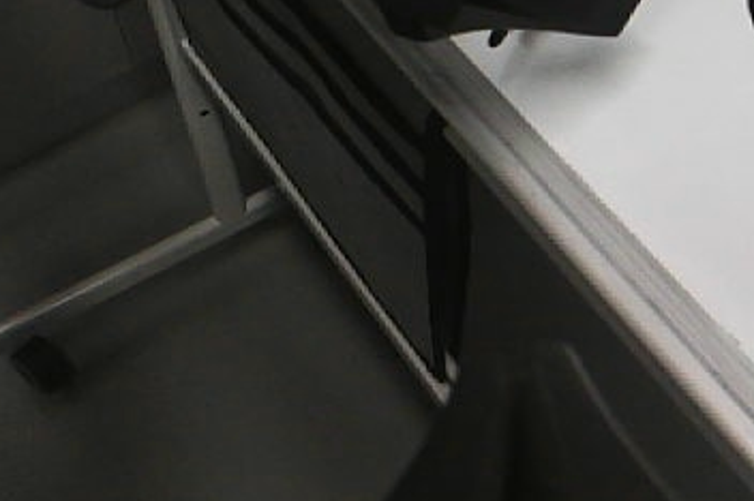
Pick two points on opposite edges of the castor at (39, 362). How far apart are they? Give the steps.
Real size ≈ 7.2 cm
Edges: (20, 343), (66, 388)
Apparent size = √((66 - 20)² + (388 - 343)²) = 64 px
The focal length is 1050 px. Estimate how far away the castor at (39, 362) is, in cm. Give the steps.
Depth = focal length · real size / apparent size = 1050 · 7.2 / 64 = 118.1 cm
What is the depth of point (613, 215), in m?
0.325
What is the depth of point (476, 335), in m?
0.668
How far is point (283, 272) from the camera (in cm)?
129.1
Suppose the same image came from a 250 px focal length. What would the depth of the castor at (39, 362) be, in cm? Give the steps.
Depth = focal length · real size / apparent size = 250 · 7.2 / 64 = 28.1 cm
